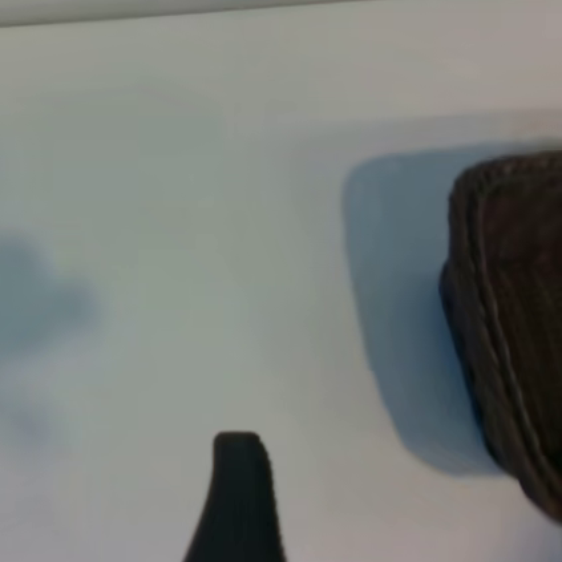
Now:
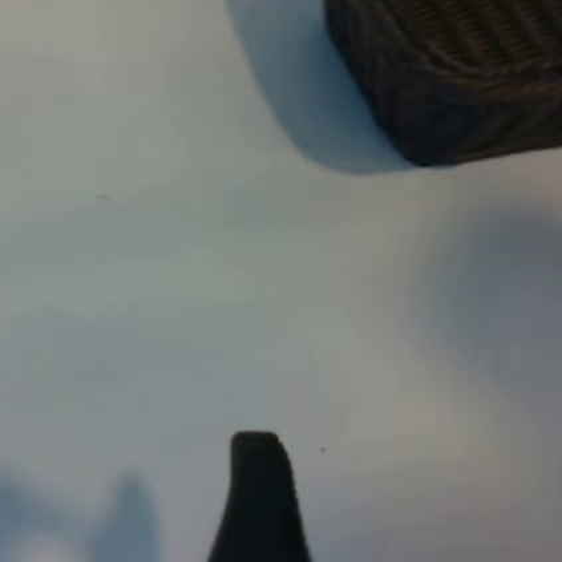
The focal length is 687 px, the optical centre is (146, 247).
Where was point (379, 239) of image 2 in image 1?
[459, 551]
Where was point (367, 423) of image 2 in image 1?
out of view
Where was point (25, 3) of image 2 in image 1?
[139, 195]
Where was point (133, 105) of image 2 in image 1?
[238, 347]
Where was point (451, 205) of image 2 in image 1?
[533, 519]
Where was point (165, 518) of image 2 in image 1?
out of view
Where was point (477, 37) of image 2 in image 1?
out of view
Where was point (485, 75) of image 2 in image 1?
out of view
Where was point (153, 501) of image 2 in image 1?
out of view
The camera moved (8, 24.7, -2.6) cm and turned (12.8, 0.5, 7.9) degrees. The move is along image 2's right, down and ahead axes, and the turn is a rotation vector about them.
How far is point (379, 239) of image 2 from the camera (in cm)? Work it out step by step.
In image 1: (459, 551)
Lens distortion: small
With the camera's turn undone = (459, 551) rotated by (-12.8, -0.5, -7.9) degrees = (547, 701)
Shift in y = 701 - 239 = 462 px
Pixels from centre = 701 - 247 = 454 px
Depth = (focal length * move down - pixels from centre * move ahead) / shift = (687 * 24.7 - 454 * (-2.6)) / 462 = (16968.9 - (-1180.4)) / 462 = 18149.3 / 462 = 39.3 cm
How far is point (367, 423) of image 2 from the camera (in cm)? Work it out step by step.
In image 1: out of view, so can't triangulate
Depth ≈ 33.3 cm
